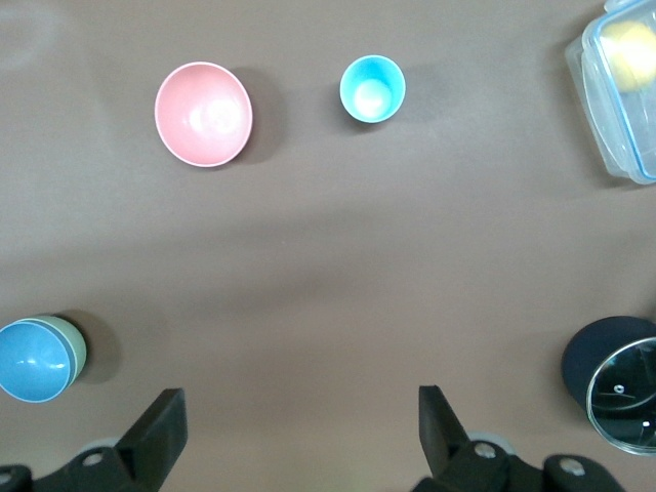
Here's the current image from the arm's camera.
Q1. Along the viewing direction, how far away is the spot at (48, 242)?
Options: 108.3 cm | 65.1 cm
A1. 65.1 cm

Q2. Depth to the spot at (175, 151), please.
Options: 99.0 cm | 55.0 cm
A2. 55.0 cm

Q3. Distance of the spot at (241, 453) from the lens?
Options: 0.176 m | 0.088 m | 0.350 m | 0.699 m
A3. 0.699 m

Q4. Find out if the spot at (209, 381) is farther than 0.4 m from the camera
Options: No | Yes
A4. Yes

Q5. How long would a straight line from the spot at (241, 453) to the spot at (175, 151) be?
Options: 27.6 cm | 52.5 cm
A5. 52.5 cm

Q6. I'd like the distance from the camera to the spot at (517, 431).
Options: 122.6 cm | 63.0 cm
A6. 63.0 cm

